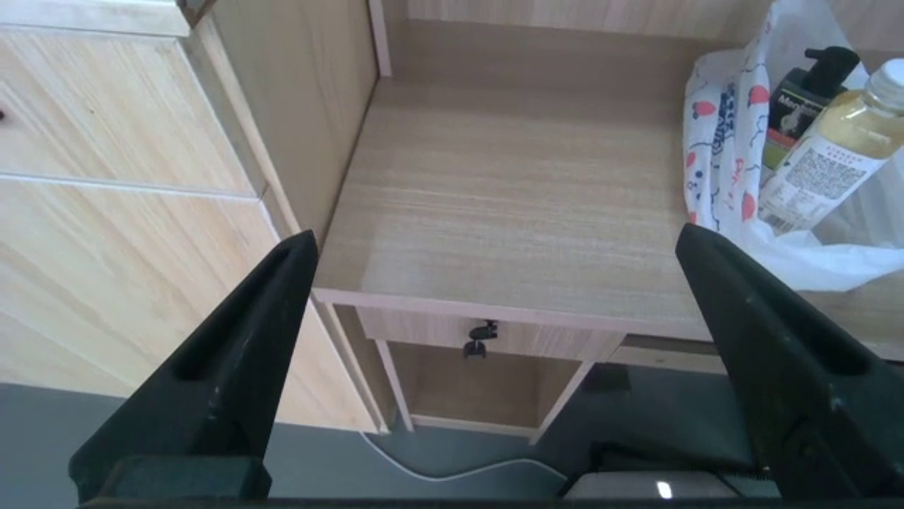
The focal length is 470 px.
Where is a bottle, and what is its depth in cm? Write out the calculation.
Position in the image: (852, 140)
Opposite edges: (816, 122), (870, 176)
Apparent span = sqrt((870 - 816)^2 + (176 - 122)^2) = 76 px
True span: about 6.2 cm
Depth = focal length * true span / apparent span = 470 * 6.2 / 76 = 38.3 cm
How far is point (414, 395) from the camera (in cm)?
96.0
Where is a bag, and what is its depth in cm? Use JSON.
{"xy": [829, 259], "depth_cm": 37.9}
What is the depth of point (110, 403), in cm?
111.2
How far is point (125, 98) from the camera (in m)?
0.285
